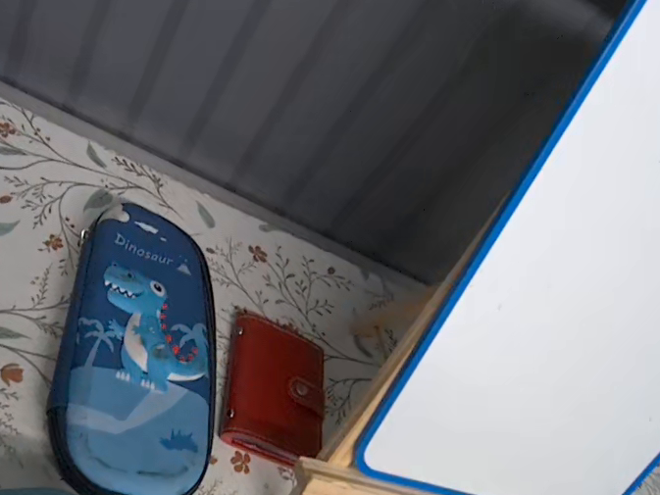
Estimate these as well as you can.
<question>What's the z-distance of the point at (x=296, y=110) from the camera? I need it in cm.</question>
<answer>59.7</answer>
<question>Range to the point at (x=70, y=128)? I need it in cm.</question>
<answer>55.4</answer>
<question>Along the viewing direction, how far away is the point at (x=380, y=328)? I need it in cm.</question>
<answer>61.4</answer>
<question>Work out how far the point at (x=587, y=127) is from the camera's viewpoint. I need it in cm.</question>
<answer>34.9</answer>
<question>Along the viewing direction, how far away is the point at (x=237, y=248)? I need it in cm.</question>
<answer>58.6</answer>
